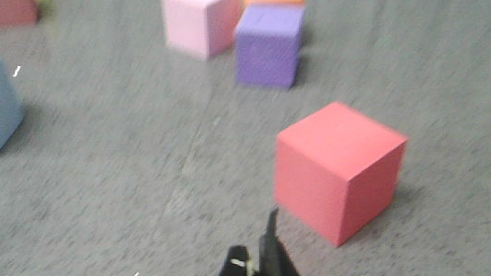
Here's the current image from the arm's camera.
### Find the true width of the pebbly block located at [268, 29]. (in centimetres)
~6.0 centimetres

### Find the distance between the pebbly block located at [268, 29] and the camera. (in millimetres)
~431 millimetres

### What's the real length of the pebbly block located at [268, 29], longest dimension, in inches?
~3.3 inches

